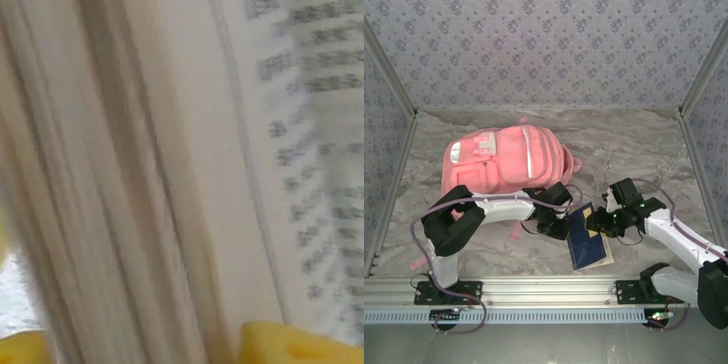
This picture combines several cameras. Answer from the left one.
Please estimate how far the surface at (330, 99) lies from the surface at (29, 147). Measure in cm.
7.3
does the camera sit more than 3.2 cm from the surface at (93, 11)
Yep
Is it the case that the surface at (330, 99) is closer to the camera than the surface at (29, 147)?
Nope
Tell me if the surface at (136, 295) is nearer to the camera than 6 cm.
Nope
The surface at (93, 11) from the surface at (136, 295), distance in cm?
3.9
How much more distant from the viewpoint is the surface at (332, 33) than the surface at (158, 236) in cm?
3.6
Tell me how far into the scene the surface at (43, 54) sits, measured from the camera. Measure in cm.
7.2
